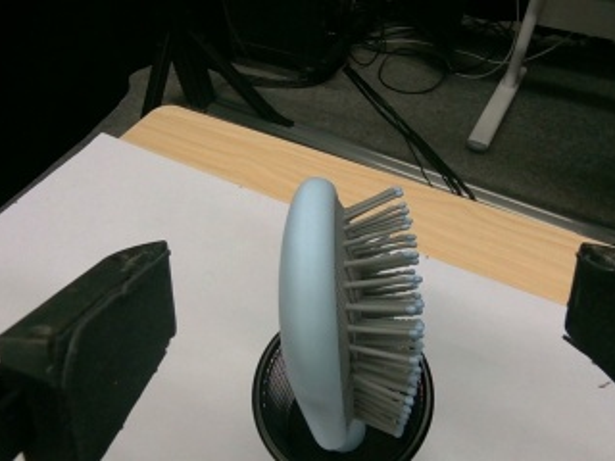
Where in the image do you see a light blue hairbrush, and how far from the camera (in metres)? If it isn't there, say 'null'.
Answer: (319, 317), 0.10m
